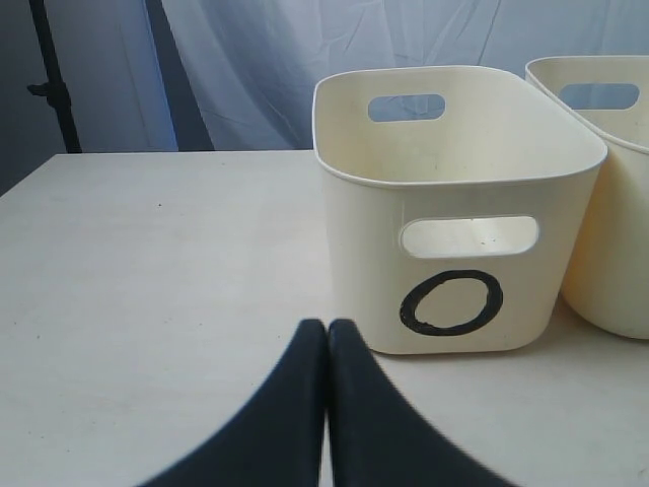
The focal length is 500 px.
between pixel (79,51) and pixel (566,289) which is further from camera Pixel (79,51), by depth.
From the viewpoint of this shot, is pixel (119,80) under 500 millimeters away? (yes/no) no
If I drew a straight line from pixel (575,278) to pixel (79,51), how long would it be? I'd say 972 millimeters.
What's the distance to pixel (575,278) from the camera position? That's 384 millimeters.
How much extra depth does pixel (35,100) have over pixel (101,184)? 392 millimeters farther.
